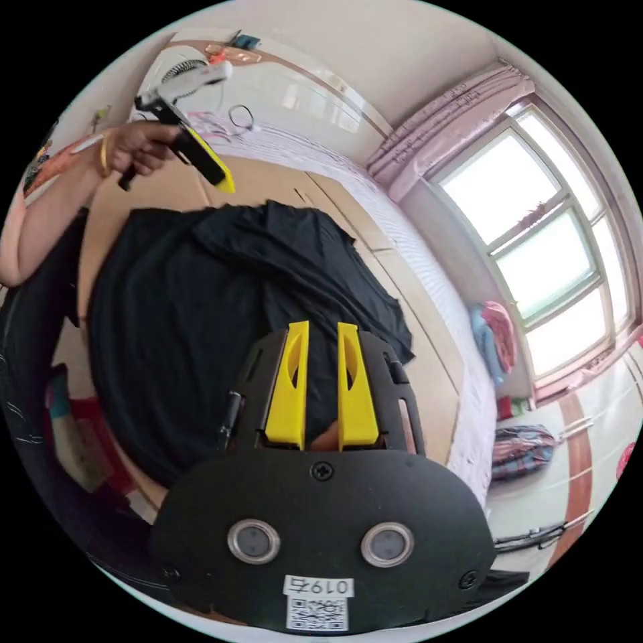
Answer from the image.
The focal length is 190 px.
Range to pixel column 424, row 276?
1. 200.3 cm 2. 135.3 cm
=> 2. 135.3 cm
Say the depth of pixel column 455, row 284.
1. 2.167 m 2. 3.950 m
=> 1. 2.167 m
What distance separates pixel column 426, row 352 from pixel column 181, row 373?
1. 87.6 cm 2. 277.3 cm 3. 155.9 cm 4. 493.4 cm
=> 1. 87.6 cm
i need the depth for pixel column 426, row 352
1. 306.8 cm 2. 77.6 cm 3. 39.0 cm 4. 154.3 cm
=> 2. 77.6 cm
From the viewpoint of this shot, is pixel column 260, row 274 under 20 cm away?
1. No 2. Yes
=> 1. No
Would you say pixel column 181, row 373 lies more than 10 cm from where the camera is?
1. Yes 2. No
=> 1. Yes
